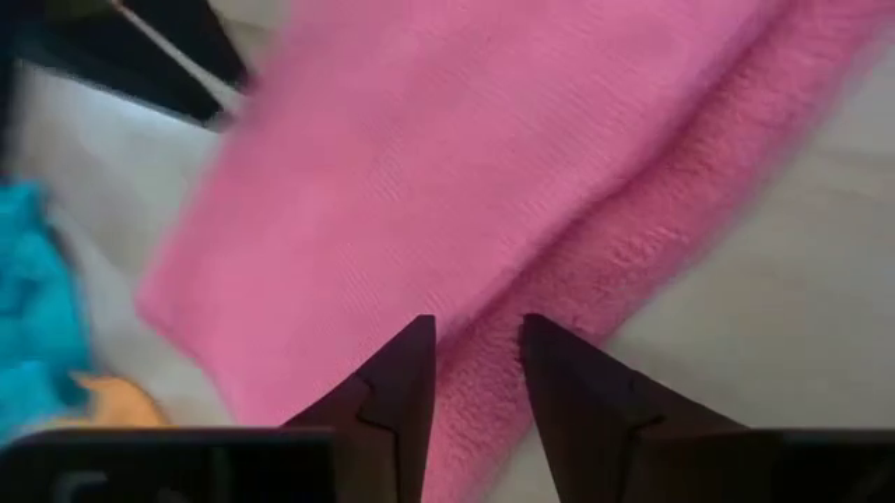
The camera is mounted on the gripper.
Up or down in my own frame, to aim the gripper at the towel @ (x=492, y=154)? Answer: Up.
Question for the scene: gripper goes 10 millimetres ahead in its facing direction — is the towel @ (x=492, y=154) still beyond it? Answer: Yes.
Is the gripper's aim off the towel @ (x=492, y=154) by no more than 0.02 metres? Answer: No.
